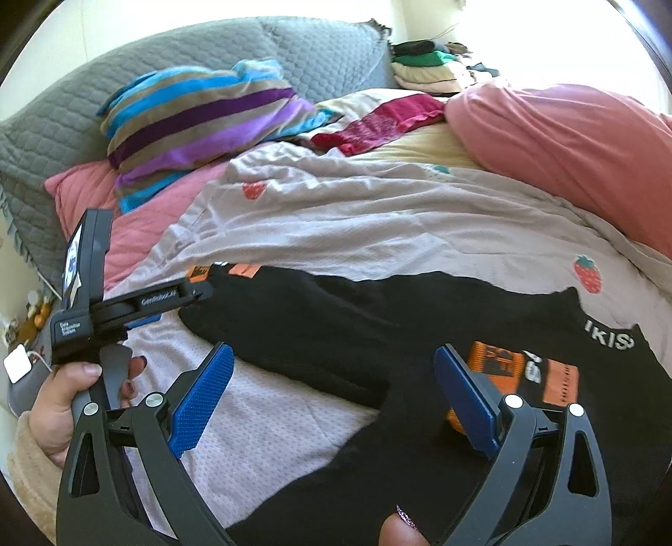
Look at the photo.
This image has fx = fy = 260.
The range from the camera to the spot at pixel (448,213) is 0.342m.
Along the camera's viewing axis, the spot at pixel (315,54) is 0.838m out.
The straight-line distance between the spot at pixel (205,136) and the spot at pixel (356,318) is 0.499m.
